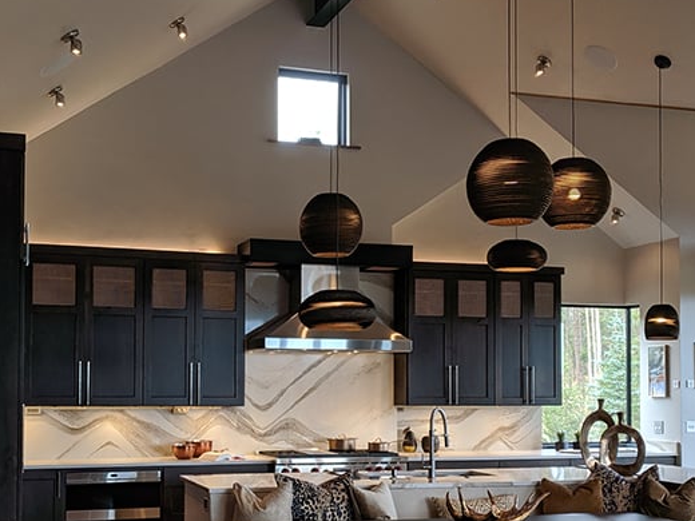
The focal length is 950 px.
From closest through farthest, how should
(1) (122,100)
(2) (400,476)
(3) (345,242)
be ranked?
(3) (345,242)
(2) (400,476)
(1) (122,100)

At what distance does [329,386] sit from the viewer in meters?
8.62

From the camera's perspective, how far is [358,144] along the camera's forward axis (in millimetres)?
8949

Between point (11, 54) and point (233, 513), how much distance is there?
296 centimetres

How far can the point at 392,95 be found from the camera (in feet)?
29.9

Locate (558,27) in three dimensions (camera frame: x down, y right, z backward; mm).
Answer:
(-1630, 1473, -7063)

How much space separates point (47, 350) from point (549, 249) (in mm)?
4983

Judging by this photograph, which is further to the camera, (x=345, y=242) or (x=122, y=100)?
(x=122, y=100)

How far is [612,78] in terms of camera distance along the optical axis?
7.17m

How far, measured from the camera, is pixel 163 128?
27.1 feet

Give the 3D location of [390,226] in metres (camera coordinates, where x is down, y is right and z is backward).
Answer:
(-0.30, 0.39, -8.91)

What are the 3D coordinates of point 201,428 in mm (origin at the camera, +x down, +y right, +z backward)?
(1445, -1263, -8085)

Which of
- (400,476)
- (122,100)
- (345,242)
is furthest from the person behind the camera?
(122,100)

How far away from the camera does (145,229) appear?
810 centimetres

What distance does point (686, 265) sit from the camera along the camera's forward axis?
30.2ft

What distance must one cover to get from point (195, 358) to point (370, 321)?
3184 mm

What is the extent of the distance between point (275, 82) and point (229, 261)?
5.87 feet

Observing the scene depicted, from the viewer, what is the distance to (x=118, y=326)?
754cm

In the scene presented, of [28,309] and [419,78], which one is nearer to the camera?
[28,309]

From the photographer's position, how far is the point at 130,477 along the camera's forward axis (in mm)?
7243

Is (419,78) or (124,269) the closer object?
(124,269)

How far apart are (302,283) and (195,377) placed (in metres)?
1.24

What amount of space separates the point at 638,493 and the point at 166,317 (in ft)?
12.7
